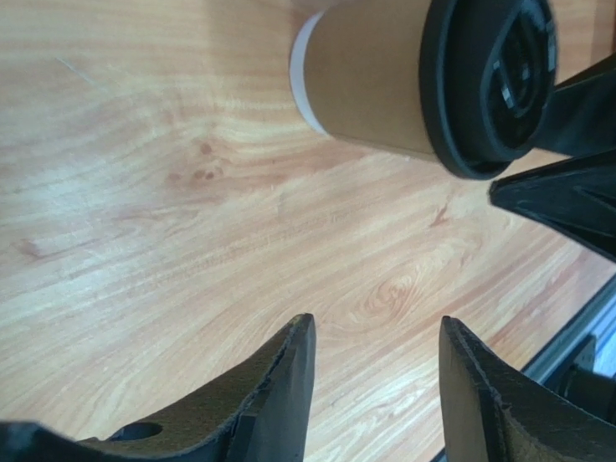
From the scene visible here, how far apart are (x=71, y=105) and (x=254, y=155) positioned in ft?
0.267

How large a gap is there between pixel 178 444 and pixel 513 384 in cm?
5.8

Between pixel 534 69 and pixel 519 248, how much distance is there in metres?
0.303

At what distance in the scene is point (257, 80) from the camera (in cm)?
25.4

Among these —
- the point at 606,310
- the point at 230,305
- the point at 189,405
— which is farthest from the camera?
the point at 606,310

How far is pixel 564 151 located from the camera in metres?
0.280

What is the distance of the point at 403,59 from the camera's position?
0.208 meters

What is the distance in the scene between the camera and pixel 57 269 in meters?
0.206

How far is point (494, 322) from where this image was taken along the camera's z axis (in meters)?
0.471

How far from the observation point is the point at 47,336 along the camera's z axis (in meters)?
0.206

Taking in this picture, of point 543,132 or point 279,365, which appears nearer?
point 279,365

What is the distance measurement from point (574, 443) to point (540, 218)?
0.635 ft

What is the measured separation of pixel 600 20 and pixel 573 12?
0.239ft

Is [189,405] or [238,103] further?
[238,103]

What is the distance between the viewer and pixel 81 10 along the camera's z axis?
20.0 cm

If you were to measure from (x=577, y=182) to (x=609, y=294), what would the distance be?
2.014 feet

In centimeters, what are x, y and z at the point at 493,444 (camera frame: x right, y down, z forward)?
(2.7, 3.1, 7.5)

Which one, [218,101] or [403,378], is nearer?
[218,101]

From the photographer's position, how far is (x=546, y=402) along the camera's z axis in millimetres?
83

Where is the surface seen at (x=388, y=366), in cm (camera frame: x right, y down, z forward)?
(5.5, 9.2, 36.2)

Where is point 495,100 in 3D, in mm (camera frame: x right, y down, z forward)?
(71, -49, 202)

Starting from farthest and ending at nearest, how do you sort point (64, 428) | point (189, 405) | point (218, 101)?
point (218, 101) > point (64, 428) > point (189, 405)

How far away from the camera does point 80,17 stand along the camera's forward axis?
19.9cm
